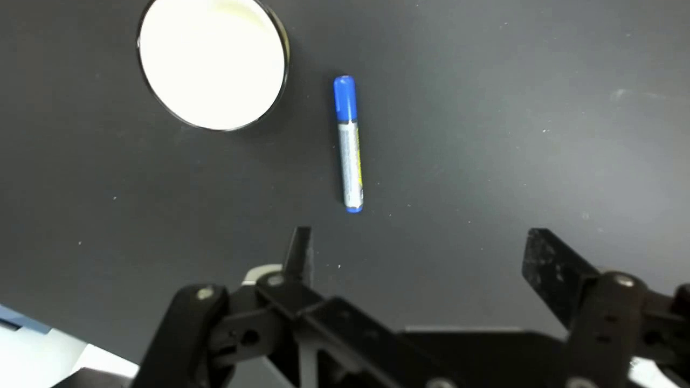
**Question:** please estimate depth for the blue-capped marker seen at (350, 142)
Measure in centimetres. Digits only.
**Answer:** 35

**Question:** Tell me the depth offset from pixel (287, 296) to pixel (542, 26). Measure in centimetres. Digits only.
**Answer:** 23

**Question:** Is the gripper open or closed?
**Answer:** The gripper is open.

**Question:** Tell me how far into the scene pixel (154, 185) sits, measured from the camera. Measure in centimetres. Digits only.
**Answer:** 38

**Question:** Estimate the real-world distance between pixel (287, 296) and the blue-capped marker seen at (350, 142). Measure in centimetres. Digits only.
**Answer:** 25

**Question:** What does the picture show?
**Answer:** A robot gripper is above a dark surface holding a blue-capped marker and a round container with a bright white interior.

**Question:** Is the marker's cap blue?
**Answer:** Yes, it's blue.

